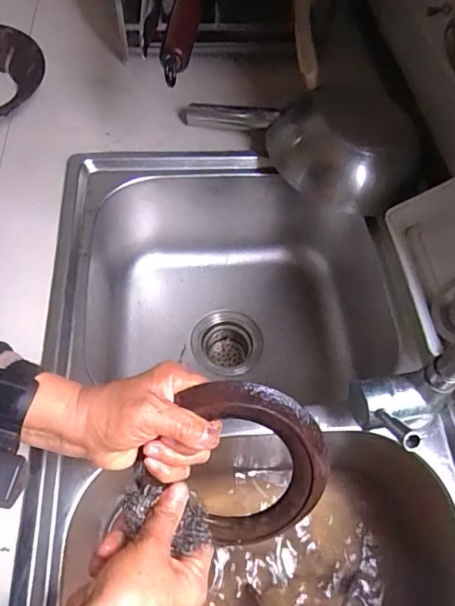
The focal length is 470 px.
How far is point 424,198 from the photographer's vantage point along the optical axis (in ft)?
1.891

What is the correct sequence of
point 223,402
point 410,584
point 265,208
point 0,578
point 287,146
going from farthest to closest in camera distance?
point 265,208, point 287,146, point 410,584, point 0,578, point 223,402

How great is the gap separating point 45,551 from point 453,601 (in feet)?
1.435

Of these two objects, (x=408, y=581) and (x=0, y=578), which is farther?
(x=408, y=581)

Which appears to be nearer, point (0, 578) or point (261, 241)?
point (0, 578)

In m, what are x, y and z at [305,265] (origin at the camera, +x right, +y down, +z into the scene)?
(0.126, -0.061, 0.772)

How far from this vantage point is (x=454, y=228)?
584mm

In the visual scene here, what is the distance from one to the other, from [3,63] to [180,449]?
714 millimetres

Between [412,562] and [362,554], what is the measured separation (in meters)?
0.063

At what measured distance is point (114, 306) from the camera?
0.729 m

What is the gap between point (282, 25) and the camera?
2.396 ft

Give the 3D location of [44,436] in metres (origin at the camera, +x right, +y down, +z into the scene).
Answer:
(-0.134, 0.098, 0.348)

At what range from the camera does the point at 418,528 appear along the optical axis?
559 millimetres

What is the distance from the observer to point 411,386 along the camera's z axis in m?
0.432

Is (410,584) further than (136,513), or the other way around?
(410,584)

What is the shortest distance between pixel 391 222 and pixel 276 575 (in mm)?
440

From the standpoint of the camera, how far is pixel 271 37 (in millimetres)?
748

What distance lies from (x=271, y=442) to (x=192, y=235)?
375 mm

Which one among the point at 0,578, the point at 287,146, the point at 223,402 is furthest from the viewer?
the point at 287,146

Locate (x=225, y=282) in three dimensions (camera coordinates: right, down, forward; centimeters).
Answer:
(-0.4, -3.3, 77.6)

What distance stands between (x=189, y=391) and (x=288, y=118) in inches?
17.51

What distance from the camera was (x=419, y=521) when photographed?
56.0cm

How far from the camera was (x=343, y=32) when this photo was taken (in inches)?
35.25
